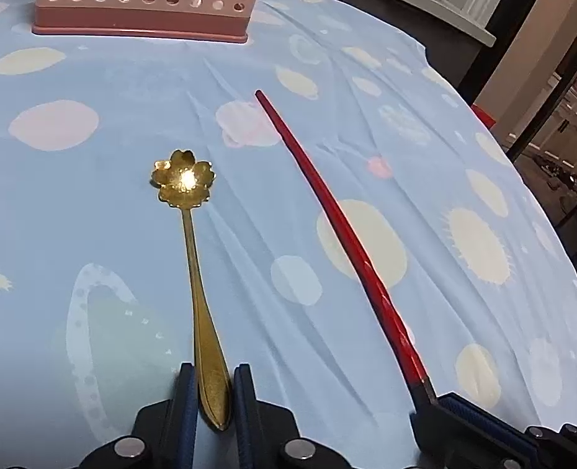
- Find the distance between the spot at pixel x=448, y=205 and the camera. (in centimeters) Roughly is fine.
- 25 centimeters.
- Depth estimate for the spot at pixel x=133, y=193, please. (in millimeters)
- 157 millimeters.
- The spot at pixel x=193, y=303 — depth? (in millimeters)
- 136 millimeters.
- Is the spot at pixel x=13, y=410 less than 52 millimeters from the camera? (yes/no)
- No.
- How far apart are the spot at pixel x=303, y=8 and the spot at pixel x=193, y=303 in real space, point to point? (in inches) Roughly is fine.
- 17 inches.
